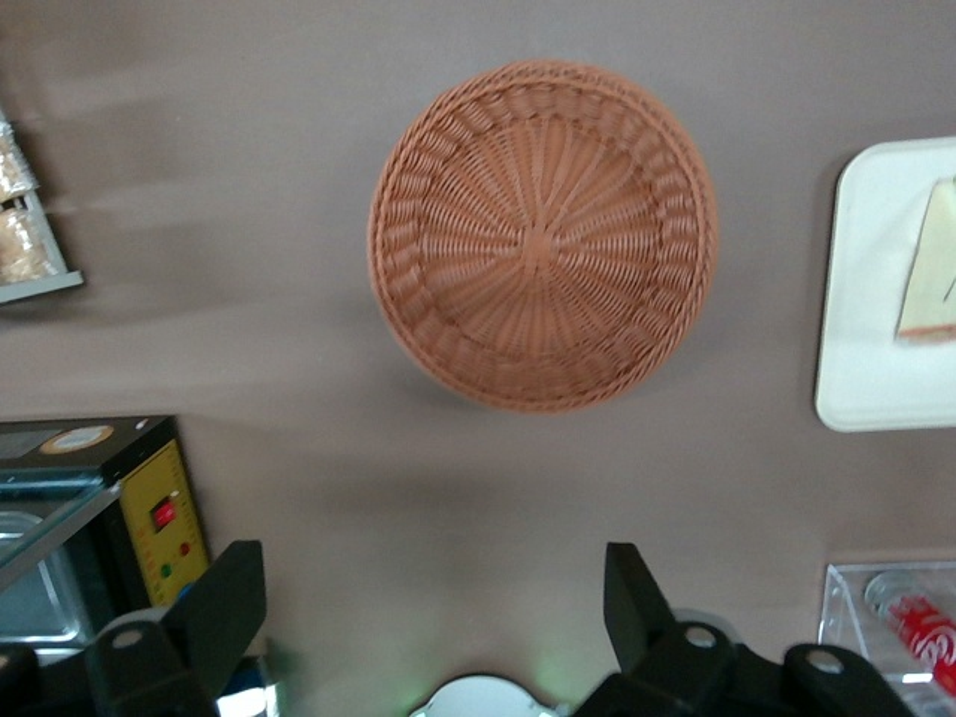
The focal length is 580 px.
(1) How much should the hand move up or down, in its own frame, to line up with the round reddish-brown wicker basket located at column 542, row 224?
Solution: 11.8cm up.
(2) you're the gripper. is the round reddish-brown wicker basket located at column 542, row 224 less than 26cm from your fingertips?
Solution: Nope.
